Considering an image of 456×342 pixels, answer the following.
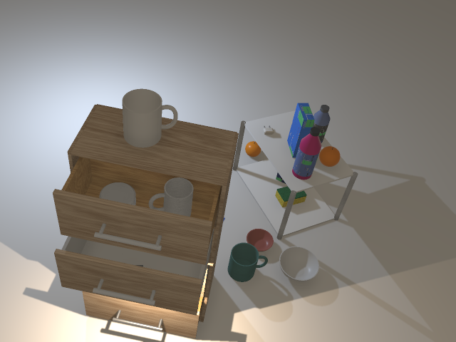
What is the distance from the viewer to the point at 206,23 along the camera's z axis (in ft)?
9.164

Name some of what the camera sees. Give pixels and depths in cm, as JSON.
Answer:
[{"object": "bowl", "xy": [298, 263], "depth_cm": 174.2}, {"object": "box", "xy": [300, 127], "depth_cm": 166.1}]

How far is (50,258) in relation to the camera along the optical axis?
164.8cm

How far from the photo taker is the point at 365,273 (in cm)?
175.3

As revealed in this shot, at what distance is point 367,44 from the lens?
283.6 cm

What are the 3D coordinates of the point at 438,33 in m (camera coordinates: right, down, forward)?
(1.263, -0.823, 3.021)

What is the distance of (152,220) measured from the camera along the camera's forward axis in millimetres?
1052

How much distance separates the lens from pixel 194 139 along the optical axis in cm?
119.0

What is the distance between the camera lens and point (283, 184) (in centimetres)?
199.1

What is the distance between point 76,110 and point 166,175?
111.5cm

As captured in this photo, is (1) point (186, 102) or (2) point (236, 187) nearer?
(2) point (236, 187)

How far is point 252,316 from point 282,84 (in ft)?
4.157

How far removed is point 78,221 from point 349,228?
111.3cm

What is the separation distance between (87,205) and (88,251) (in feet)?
0.965

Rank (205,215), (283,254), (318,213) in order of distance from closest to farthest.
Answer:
(205,215), (283,254), (318,213)

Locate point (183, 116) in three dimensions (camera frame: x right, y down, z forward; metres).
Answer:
(-0.196, -0.240, 2.219)

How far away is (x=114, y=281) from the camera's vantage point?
1.167 meters

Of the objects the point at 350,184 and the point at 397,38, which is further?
the point at 397,38
